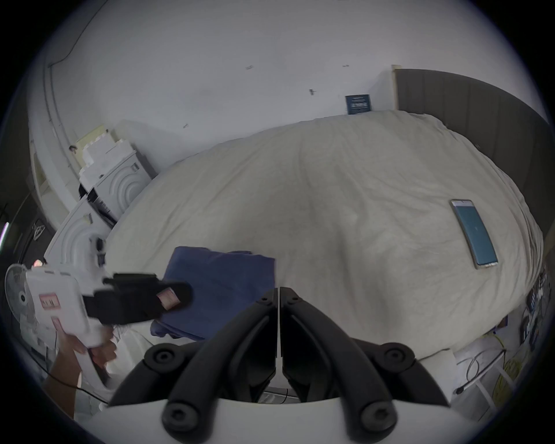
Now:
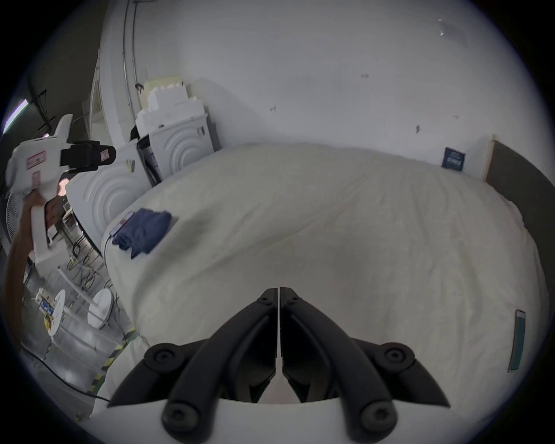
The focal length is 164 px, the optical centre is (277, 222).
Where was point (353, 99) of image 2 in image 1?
[246, 90]
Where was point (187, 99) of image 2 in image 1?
[114, 144]
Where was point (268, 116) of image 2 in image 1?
[184, 132]
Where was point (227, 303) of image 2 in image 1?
[162, 271]
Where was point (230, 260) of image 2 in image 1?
[162, 247]
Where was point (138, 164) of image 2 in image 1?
[94, 215]
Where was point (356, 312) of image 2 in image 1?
[230, 245]
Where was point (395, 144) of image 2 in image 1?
[296, 112]
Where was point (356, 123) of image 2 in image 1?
[256, 109]
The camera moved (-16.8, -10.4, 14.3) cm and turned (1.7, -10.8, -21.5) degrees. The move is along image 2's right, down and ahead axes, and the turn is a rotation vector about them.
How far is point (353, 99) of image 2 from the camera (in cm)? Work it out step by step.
Match in image 1: (246, 90)
Lens distortion: too large to triangulate
Depth ≈ 73.9 cm
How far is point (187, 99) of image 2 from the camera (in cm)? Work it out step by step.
Match in image 1: (114, 144)
Lens distortion: too large to triangulate
Depth ≈ 97.0 cm
